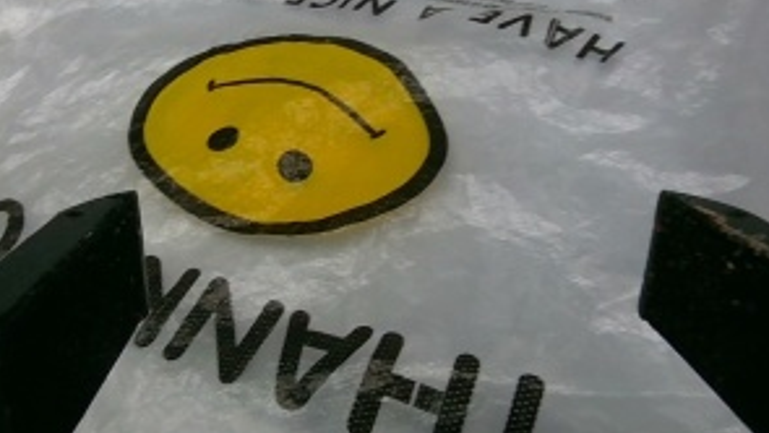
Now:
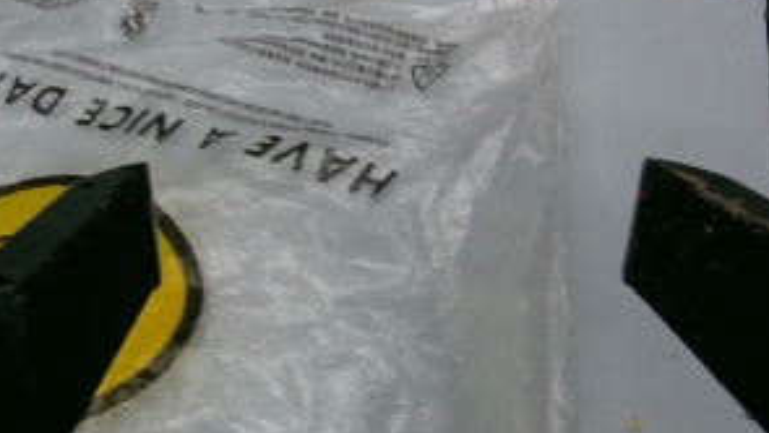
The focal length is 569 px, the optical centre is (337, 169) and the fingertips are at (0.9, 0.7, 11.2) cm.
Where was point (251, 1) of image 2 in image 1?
out of view
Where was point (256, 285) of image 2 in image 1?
[495, 128]
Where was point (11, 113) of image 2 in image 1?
out of view
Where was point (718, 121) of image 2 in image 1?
out of view
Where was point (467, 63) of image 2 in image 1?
out of view
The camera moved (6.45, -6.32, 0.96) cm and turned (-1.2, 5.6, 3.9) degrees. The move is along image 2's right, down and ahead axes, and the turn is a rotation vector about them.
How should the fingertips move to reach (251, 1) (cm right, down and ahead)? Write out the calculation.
Same point in image 1: out of view, so can't triangulate
Depth by eye ≈ 29.3 cm
Right of the camera = (x - centre x) × depth / focal length = (251 - 337) × 29.3 / 569 = -4.4 cm
Down from the camera = (y - centre y) × depth / focal length = (1 - 169) × 29.3 / 569 = -8.7 cm
From the fingertips = (right, down, depth) - fingertips = (-4.4, -8.7, 29.3) - (0.9, 0.7, 11.2) = (-5.3, -9.4, 18.1) cm
Between the fingers? no
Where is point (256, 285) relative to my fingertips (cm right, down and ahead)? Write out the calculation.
Same point in image 1: (495, 128)
Lens distortion: small
Corrected for the turn = (495, 128) rotated by (1.2, -5.6, -3.9) degrees = (433, 108)
Shift in x = 433 - 256 = 177 px
Pixels from centre = 433 - 337 = 96 px
Depth = (focal length × move right - pixels from centre × move ahead) / shift = (569 × 6.45 - 96 × 0.96) / 177 = (3670.05 - 92.16) / 177 = 3577.89 / 177 = 20.2 cm
Right of the camera = (x - centre x) × depth / focal length = (256 - 337) × 20.2 / 569 = -2.9 cm
Down from the camera = (y - centre y) × depth / focal length = (285 - 169) × 20.2 / 569 = 4.1 cm
From the fingertips = (right, down, depth) - fingertips = (-2.9, 4.1, 20.2) - (0.9, 0.7, 11.2) = (-3.8, 3.4, 9.0) cm
Between the fingers? no
